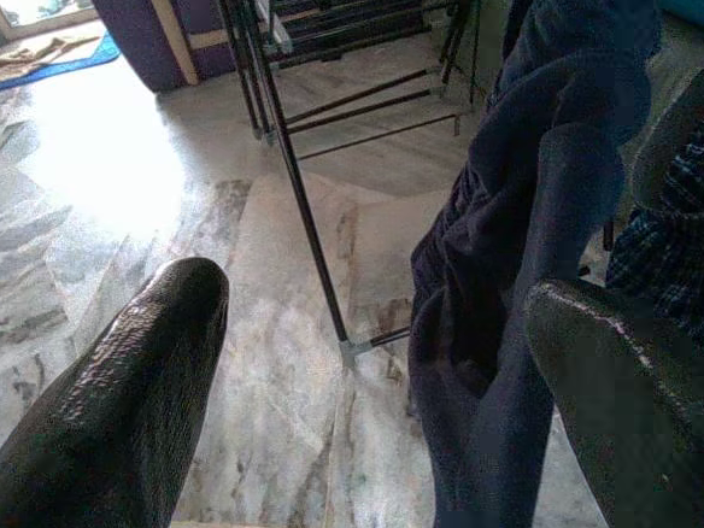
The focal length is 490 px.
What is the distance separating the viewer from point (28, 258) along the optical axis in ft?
3.810

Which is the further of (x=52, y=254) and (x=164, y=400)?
(x=52, y=254)

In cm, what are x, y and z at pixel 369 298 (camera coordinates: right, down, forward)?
(3.5, 6.9, 99.0)

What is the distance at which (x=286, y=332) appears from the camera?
37.77 inches

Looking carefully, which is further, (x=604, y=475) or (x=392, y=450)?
(x=392, y=450)

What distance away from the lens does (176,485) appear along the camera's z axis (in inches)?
3.08

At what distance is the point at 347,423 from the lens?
83.1cm

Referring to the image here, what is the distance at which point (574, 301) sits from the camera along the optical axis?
8.5 centimetres

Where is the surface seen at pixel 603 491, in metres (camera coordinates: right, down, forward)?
(0.040, 0.036, 0.079)

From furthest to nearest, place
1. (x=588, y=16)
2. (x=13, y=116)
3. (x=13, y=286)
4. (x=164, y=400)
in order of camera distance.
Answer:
1. (x=13, y=116)
2. (x=13, y=286)
3. (x=588, y=16)
4. (x=164, y=400)

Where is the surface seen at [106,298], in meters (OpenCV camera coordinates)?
(-0.532, 0.074, 1.060)

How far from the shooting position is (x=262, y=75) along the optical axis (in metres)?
0.631

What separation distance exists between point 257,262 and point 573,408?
1.028 m

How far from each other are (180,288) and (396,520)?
75.3 cm

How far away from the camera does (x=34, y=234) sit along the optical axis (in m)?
1.214

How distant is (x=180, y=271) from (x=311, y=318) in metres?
0.893

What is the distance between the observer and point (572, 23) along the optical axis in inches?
7.15

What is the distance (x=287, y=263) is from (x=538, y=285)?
0.994 metres

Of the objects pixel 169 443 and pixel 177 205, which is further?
pixel 177 205

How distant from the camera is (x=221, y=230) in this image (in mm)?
1163

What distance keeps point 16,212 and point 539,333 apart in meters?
1.503

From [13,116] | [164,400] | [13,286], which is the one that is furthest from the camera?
[13,116]

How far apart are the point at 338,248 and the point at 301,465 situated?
465 mm
